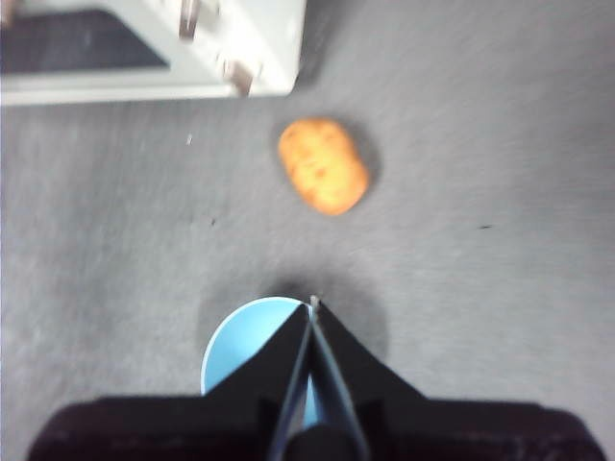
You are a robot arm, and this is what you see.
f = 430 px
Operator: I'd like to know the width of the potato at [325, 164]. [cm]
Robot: 6.1 centimeters
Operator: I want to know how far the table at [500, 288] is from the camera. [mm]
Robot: 344 millimeters
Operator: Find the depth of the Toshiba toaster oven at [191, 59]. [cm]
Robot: 36.1 centimeters
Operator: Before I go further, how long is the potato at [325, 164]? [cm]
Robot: 8.8 centimeters
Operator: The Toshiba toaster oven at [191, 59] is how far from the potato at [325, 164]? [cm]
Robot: 14.4 centimeters
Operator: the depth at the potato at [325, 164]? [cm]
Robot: 34.5 centimeters
